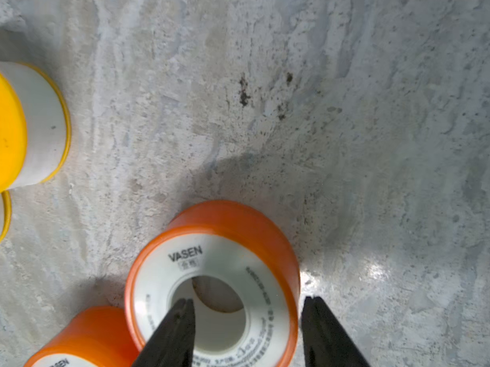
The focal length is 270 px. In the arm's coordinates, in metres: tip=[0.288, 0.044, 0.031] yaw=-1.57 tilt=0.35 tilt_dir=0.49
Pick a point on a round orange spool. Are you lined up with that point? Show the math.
Round orange spool: at (222, 241)
Where the gripper would land: (244, 311)
Gap right in the picture ≈ -0.008 m
Gap up in the picture ≈ 0.025 m
Picture right, in the arm's axes = (cos(yaw), sin(yaw)) = (cos(-1.57), sin(-1.57)) = (0.001, -1.000)
Picture up, in the arm's axes = (-sin(yaw), cos(yaw)) = (1.000, 0.001)
Move = gap right · picture right + gap up · picture up = -0.008 · (0.001, -1.000) + 0.025 · (1.000, 0.001) = (0.025, 0.008) m
Target = tip + move = (0.288, 0.044) + (0.025, 0.008) = (0.313, 0.052) m
Length of the move = √(0.025² + 0.008²) = 0.026 m
Lined up (within 0.02 m)? 0.026 ≥ 0.02, so no
